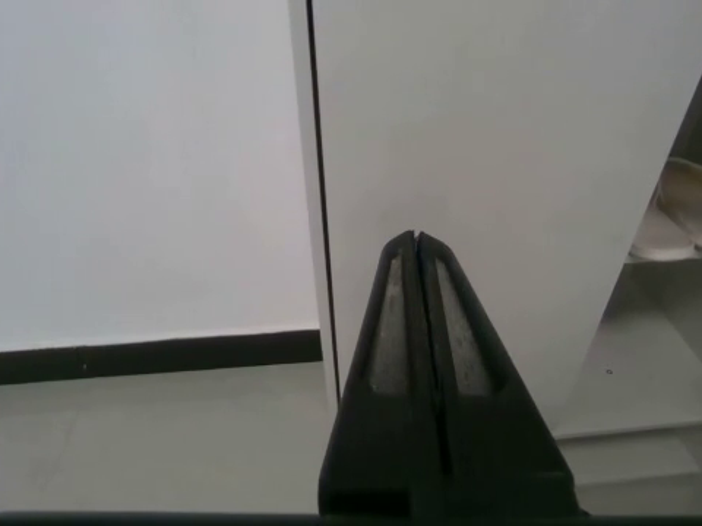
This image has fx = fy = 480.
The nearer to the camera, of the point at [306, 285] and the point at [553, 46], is the point at [553, 46].
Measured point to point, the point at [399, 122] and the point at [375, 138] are 0.018 meters apart.
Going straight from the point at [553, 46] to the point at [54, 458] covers 0.823 meters.
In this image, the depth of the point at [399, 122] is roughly 0.284 meters.
